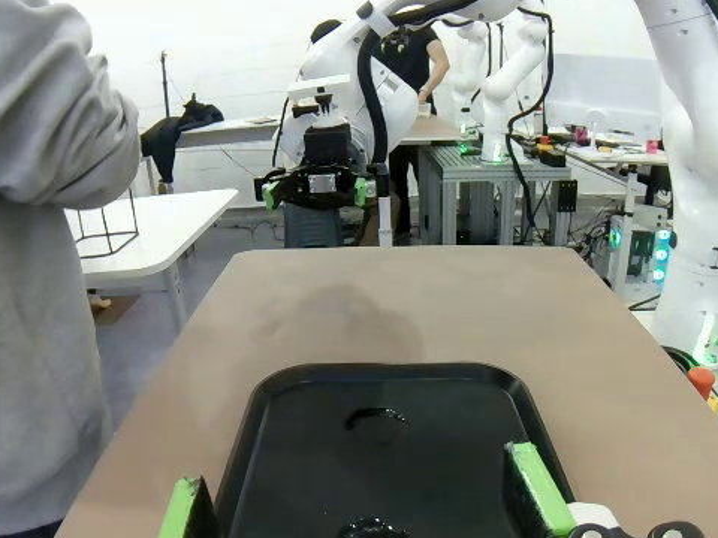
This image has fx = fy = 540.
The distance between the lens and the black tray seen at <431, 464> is 42 centimetres.
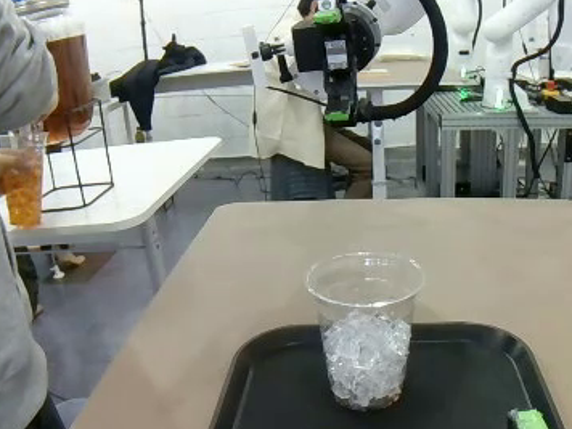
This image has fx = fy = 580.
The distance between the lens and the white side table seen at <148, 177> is 111 centimetres.
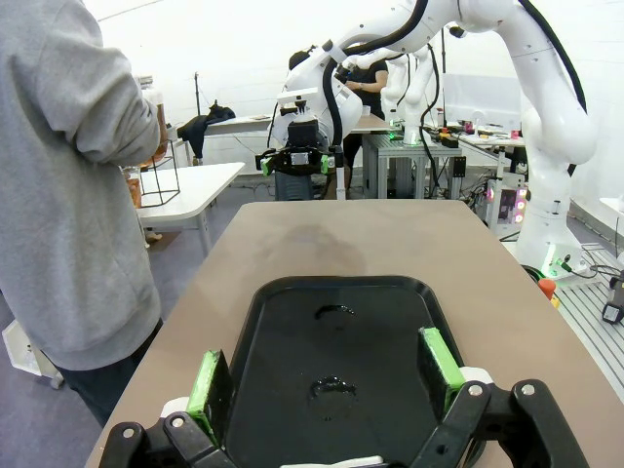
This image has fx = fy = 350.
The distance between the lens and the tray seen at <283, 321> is 48 centimetres.
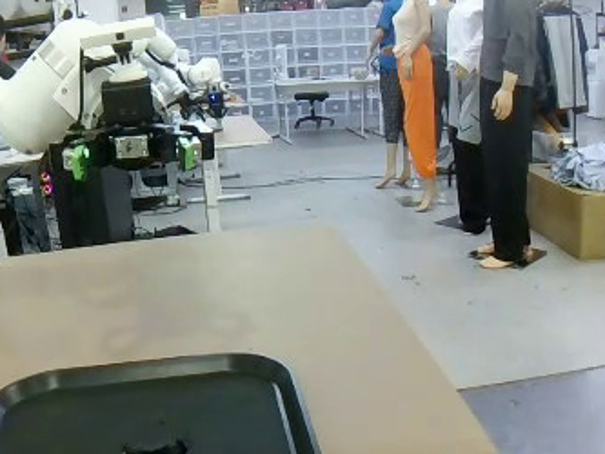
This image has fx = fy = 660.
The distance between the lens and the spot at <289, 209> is 446 centimetres.
